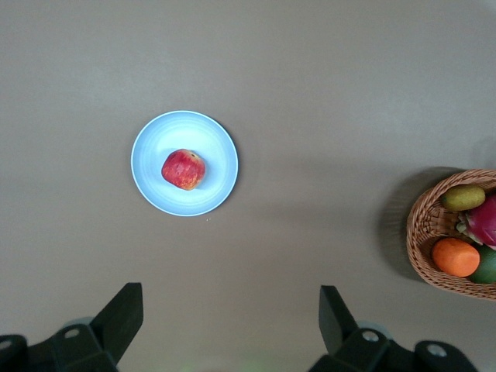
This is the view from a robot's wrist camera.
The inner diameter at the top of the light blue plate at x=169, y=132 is 7.4 in.
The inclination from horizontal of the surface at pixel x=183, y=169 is 16 deg.
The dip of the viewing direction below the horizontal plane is 79 deg.
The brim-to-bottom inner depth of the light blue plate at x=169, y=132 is 0.7 in.
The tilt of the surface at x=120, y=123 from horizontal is 0 deg.
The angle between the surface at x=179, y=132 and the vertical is 83 deg.
